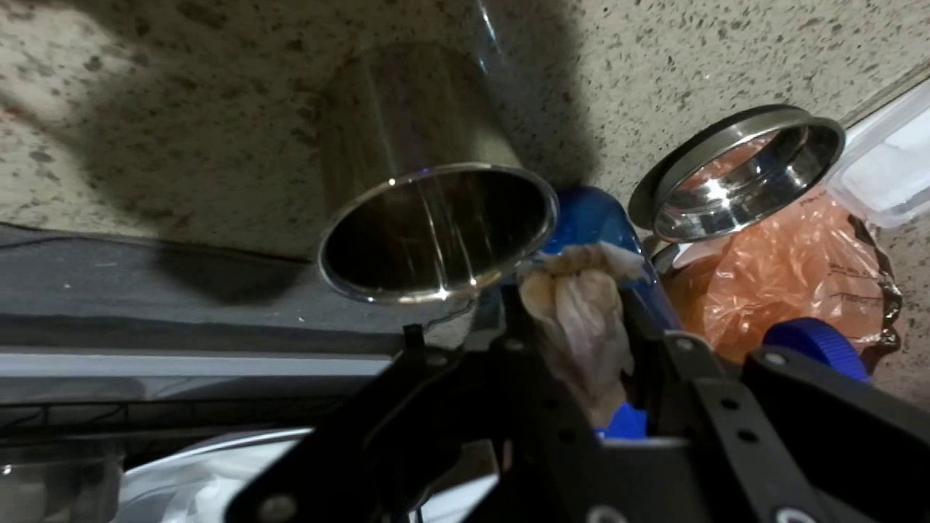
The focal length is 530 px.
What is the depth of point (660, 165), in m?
0.361
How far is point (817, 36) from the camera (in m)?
0.288
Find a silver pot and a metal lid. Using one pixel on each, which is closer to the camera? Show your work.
Silver pot: at (440, 208), depth ≈ 29.1 cm
Metal lid: at (760, 157), depth ≈ 36.8 cm
Depths: 29.1 < 36.8
Answer: silver pot
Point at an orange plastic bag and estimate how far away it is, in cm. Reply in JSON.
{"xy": [802, 266], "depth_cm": 42.0}
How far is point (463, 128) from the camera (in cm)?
20.4
